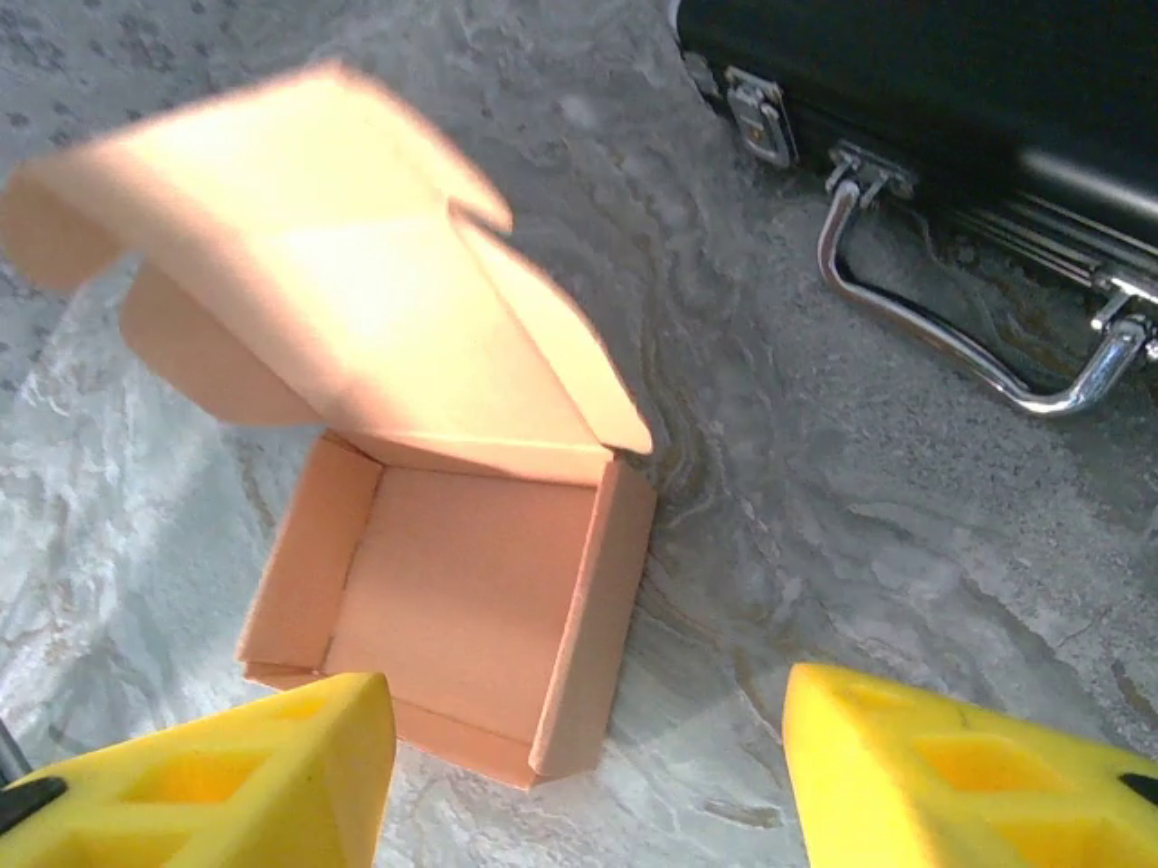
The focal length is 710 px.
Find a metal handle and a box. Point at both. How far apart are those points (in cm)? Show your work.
Metal handle: pixel (1128, 333), depth ≈ 18.7 cm
Box: pixel (328, 279), depth ≈ 21.6 cm
Offset across the image ≈ 22.4 cm
Depth offset = 21.6 - 18.7 = 2.9 cm
Distance = √(offset across the image² + depth offset²) = √(22.4² + 2.9²) = 22.6 cm
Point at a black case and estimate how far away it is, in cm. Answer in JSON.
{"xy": [1006, 116], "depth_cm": 18.6}
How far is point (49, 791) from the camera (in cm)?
6.4
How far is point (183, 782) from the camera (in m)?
0.07
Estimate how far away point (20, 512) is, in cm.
50.4
